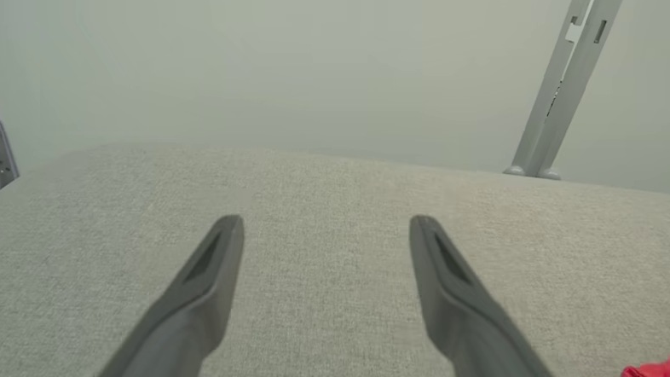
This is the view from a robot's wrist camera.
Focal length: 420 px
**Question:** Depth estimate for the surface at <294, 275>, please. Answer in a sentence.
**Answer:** The surface at <294, 275> appears at a camera distance of 266 mm.

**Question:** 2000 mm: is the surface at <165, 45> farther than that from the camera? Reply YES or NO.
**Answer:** NO

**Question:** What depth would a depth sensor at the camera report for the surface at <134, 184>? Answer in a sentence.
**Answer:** The picture puts the surface at <134, 184> at a depth of 355 mm.

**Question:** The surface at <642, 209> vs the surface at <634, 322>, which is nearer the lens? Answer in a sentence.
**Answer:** Of the surface at <642, 209> and the surface at <634, 322>, the camera is closer to the surface at <634, 322>.

